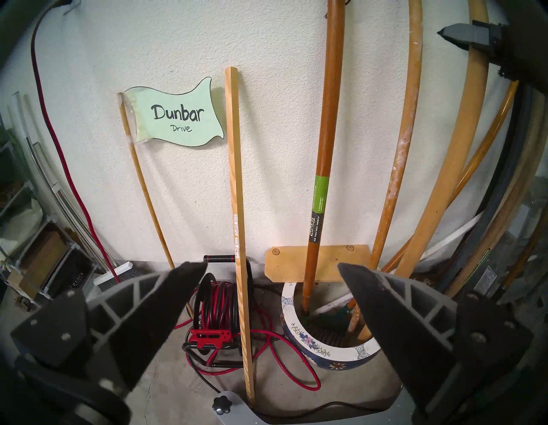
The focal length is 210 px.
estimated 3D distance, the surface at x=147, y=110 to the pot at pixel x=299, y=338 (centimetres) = 71.8
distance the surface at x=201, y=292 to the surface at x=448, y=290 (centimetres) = 85.6
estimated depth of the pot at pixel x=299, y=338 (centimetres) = 56.0
